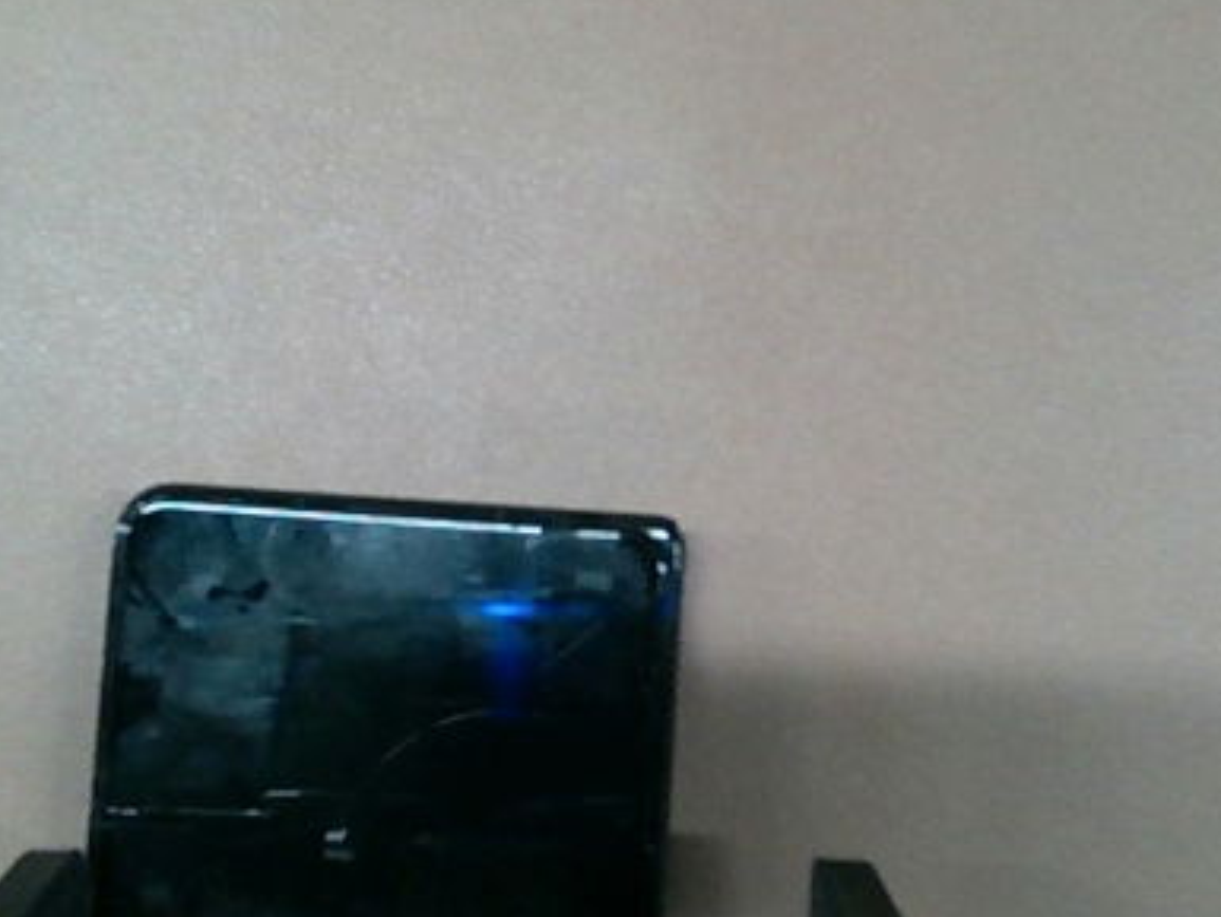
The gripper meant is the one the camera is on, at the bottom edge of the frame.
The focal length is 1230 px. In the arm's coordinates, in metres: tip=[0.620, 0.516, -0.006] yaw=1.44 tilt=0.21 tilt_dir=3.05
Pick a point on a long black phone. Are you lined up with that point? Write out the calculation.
Long black phone: at (372, 851)
Going straight down, the gripper lands at: (460, 889)
Error right in the image ≈ -0.009 m
Error up in the image ≈ 0.009 m
Image right, in the arm's axes = (cos(yaw), sin(yaw)) = (cos(1.44), sin(1.44)) = (0.130, 0.991)
Image up, in the arm's axes = (-sin(yaw), cos(yaw)) = (-0.991, 0.130)
Move = error right · image right + error up · image up = -0.009 · (0.130, 0.991) + 0.009 · (-0.991, 0.130) = (-0.010, -0.008) m
Target = tip + move = (0.620, 0.516) + (-0.010, -0.008) = (0.610, 0.508) m
Length of the move = √((-0.010)² + (-0.008)²) = 0.013 m
Lined up (within 0.02 m)? 0.013 < 0.02, so yes
